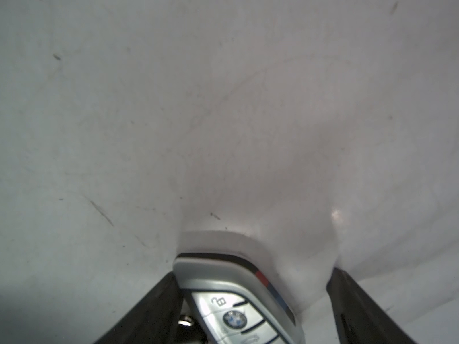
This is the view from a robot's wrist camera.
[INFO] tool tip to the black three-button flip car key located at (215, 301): 0.9 in
